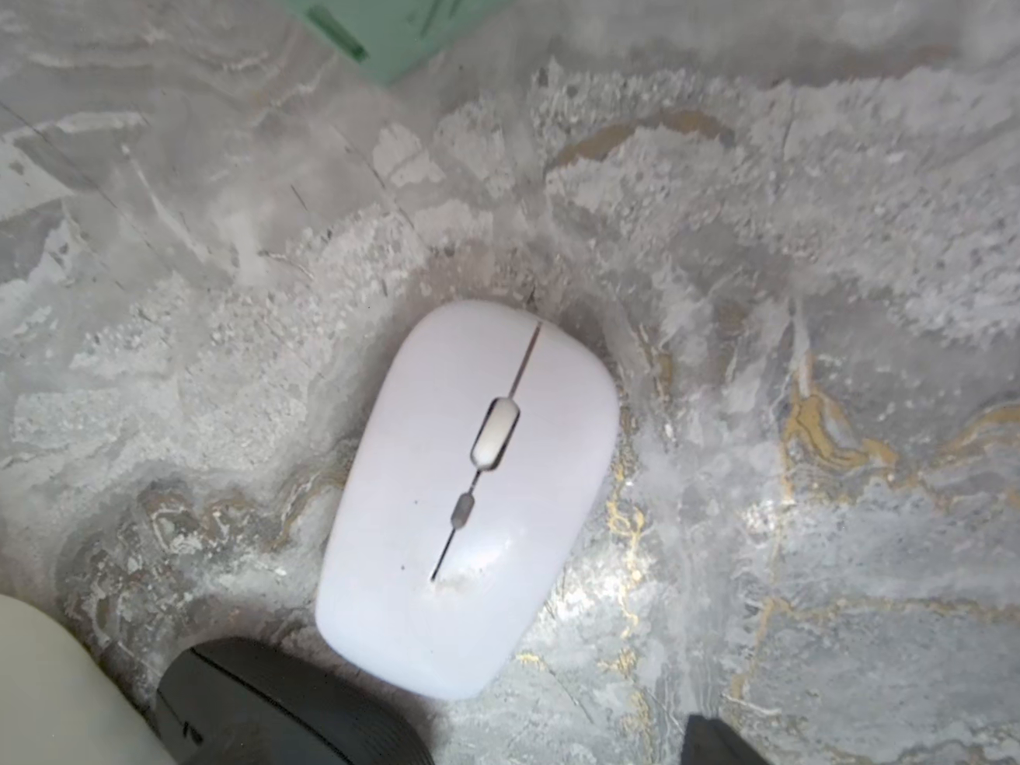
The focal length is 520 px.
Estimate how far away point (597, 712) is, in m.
0.169
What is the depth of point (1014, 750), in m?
0.153
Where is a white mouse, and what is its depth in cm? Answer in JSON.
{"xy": [489, 438], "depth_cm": 11.8}
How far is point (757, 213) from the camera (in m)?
0.116
